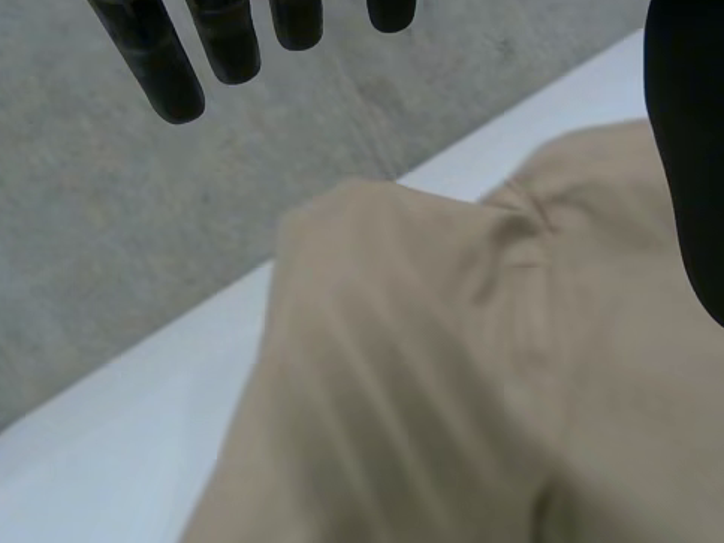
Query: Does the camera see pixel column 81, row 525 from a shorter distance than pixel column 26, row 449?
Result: Yes.
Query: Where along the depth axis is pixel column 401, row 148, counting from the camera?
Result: 73.2 cm.
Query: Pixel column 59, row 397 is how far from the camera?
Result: 68.1 cm.
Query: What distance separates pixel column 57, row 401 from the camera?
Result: 66.9 cm.
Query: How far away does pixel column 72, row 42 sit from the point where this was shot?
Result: 60.5 cm.
